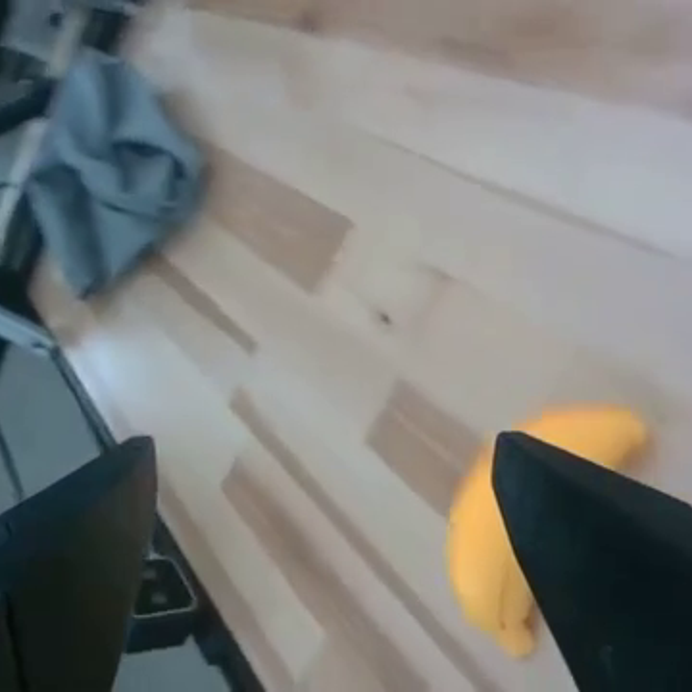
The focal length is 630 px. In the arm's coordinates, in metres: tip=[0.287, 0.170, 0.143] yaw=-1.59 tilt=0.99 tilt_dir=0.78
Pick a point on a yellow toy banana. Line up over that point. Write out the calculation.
Yellow toy banana: pixel (593, 431)
Spot straight below the gripper: (641, 486)
Gap right in the image ≈ -0.005 m
Gap up in the image ≈ 0.018 m
Image right, in the arm's axes = (cos(yaw), sin(yaw)) = (cos(-1.59), sin(-1.59)) = (-0.019, -1.000)
Image up, in the arm's axes = (-sin(yaw), cos(yaw)) = (1.000, -0.019)
Move = gap right · image right + gap up · image up = -0.005 · (-0.019, -1.000) + 0.018 · (1.000, -0.019) = (0.018, 0.005) m
New position = tip + move = (0.287, 0.170) + (0.018, 0.005) = (0.305, 0.175) m
Length of the move = √(0.018² + 0.005²) = 0.019 m
Lined up before the move (within 0.02 m)? 0.019 < 0.02, so yes
